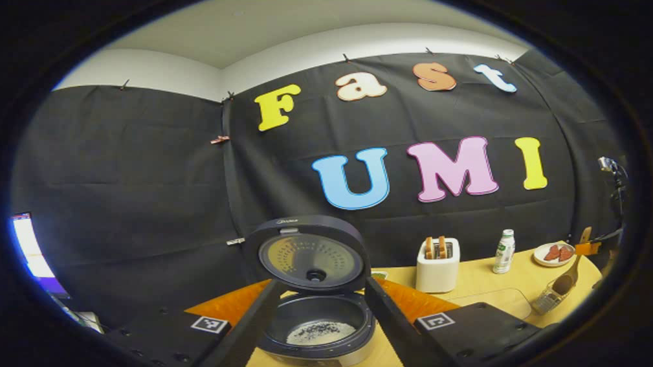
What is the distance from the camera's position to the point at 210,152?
3.399 ft

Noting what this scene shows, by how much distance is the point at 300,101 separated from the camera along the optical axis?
99.1 centimetres

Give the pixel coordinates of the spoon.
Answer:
[567,281]

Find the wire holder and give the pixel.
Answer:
[548, 301]

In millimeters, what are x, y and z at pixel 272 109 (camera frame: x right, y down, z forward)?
(-289, -463, 1028)

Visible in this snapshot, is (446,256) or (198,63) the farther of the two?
(198,63)

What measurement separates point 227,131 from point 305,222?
1088mm

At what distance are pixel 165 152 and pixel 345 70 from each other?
1.015 m

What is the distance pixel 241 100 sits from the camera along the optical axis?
115.0 centimetres

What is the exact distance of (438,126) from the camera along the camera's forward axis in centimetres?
75.0

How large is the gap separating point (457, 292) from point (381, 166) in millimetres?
626

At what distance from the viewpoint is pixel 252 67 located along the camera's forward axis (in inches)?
46.86

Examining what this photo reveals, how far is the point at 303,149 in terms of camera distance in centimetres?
97.0

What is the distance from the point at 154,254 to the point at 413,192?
46.12 inches

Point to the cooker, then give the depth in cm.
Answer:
[318, 326], 37.1 cm

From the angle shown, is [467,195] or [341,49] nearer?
[467,195]

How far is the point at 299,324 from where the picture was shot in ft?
1.215

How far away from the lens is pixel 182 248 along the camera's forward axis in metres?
0.763

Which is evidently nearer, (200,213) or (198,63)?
(200,213)

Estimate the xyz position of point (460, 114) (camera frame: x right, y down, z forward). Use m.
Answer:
(0.573, -0.346, 0.707)
